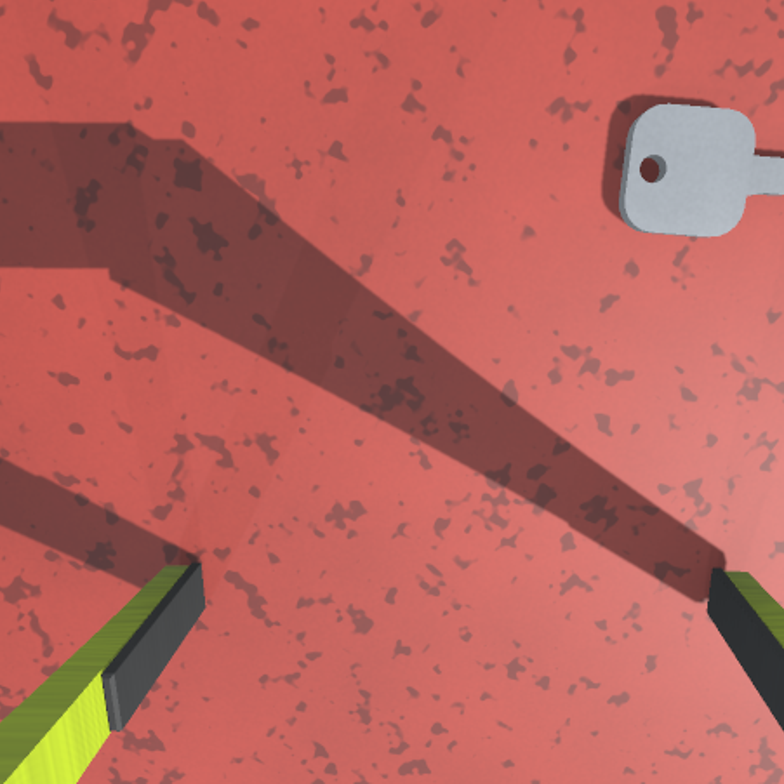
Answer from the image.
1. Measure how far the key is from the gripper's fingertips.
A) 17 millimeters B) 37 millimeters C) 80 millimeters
C
